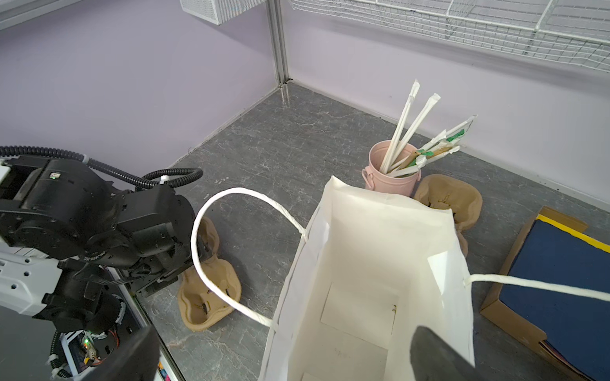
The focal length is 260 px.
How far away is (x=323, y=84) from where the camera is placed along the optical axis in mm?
866

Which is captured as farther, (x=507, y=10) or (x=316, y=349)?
(x=507, y=10)

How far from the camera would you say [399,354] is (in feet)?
1.127

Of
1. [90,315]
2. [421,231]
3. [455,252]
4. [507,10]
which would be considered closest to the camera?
[455,252]

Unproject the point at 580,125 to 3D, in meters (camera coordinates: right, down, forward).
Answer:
(0.498, -0.111, 0.525)

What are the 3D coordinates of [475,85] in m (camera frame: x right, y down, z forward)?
(0.360, -0.210, 0.597)

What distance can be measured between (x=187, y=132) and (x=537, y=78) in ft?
2.697

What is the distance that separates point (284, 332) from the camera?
0.209 metres

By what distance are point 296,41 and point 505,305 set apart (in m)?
0.806

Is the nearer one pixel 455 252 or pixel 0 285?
pixel 455 252

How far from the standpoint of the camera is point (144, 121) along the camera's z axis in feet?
2.172

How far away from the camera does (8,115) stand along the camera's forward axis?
45.8 centimetres

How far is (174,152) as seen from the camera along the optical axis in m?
0.770

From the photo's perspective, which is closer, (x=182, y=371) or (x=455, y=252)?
(x=455, y=252)

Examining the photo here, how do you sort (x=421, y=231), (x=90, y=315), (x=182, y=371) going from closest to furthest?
(x=421, y=231) → (x=90, y=315) → (x=182, y=371)

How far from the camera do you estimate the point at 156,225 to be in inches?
11.00

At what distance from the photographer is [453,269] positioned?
0.233 meters

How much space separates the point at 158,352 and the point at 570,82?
69.7cm

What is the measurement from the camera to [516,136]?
1.976 feet

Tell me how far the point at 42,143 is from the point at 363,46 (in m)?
0.777

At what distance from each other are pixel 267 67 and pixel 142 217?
2.495ft

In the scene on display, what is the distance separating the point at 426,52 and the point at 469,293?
22.49 inches

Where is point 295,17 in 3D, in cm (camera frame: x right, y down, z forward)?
(-3.2, -48.8, 79.6)
